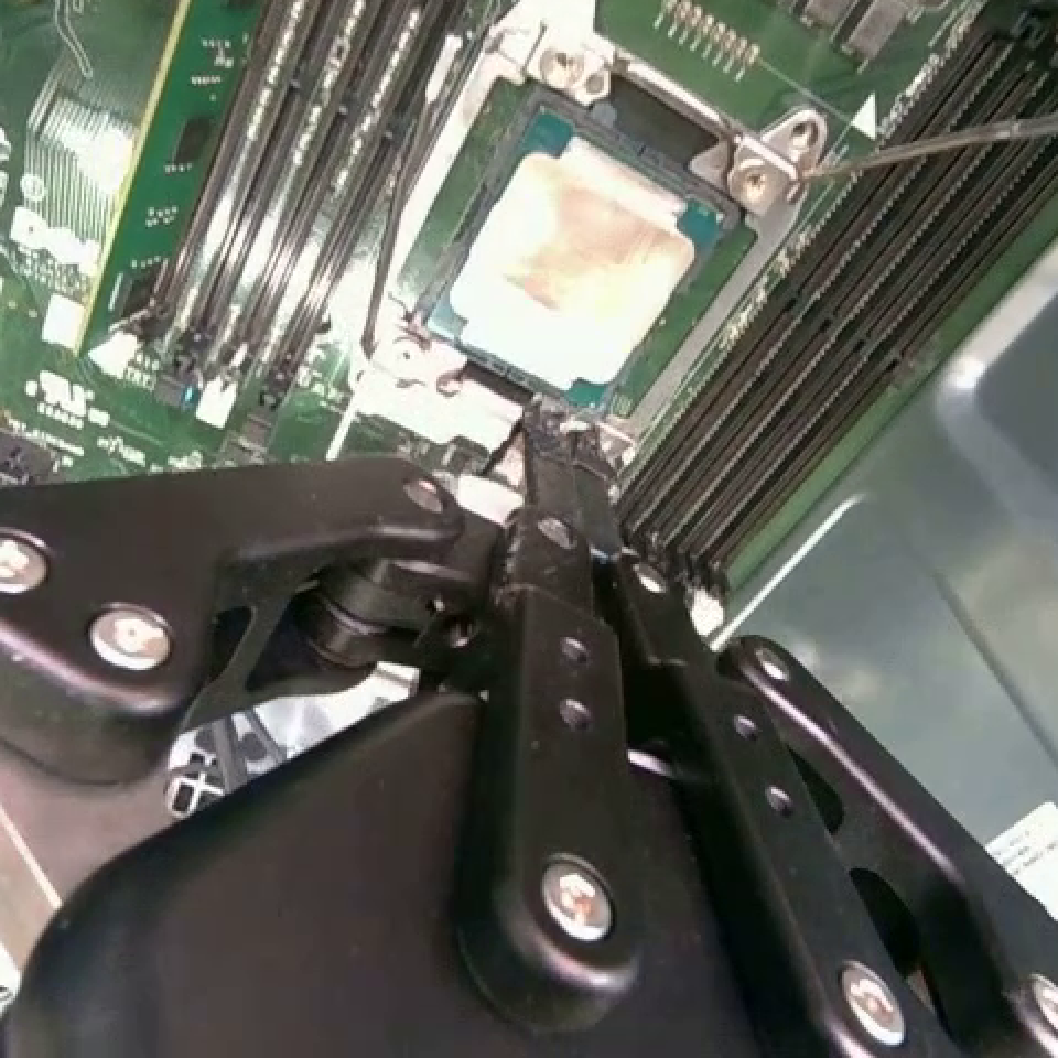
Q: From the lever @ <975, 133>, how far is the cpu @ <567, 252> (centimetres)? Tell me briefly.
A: From the lever @ <975, 133> to the cpu @ <567, 252> it is 8.4 centimetres.
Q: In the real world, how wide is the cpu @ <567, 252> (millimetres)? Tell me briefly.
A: For the cpu @ <567, 252>, the width is 43 millimetres.
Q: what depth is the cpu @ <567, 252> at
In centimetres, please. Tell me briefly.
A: The distance between the lens and the cpu @ <567, 252> is 18.6 centimetres.
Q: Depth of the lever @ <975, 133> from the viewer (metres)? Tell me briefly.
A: The lever @ <975, 133> has a depth from the camera of 0.173 metres.
